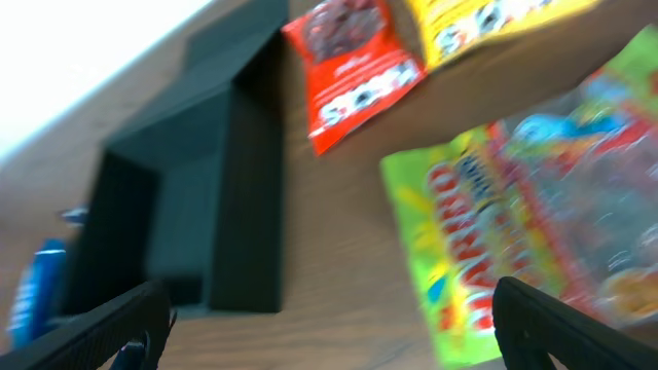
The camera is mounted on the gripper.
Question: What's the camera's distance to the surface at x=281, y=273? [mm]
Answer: 283 mm

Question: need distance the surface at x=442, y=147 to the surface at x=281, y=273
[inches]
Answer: 6.5 in

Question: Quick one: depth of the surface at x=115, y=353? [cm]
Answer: 7.5 cm

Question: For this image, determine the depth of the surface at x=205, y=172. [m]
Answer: 0.373 m

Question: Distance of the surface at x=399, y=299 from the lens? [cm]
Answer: 22.9 cm

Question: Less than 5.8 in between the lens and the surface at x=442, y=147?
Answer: No

